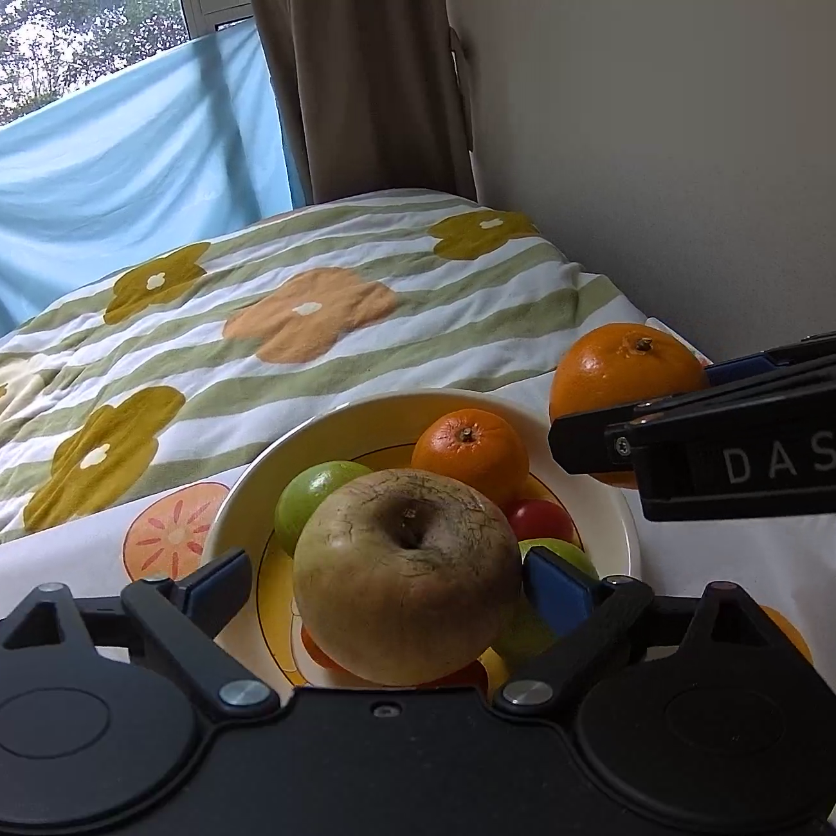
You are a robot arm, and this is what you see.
The green fruit at x=303, y=494 doesn't move. Which way, right or left, does the orange at x=475, y=448 need to travel in the image to reach it? -> left
For the apple at x=407, y=573 to reach the location of the green fruit at x=303, y=494, what distances along the camera's left/right, up/down and forward/back are needed? Report lengths in inches. -> left: 1.6; up: 0.3; forward: 3.9
Would you say the orange at x=475, y=448 is farther from the viewer than the apple, or closer to the viewer? -> farther
Is the apple more than 1in in width? -> yes
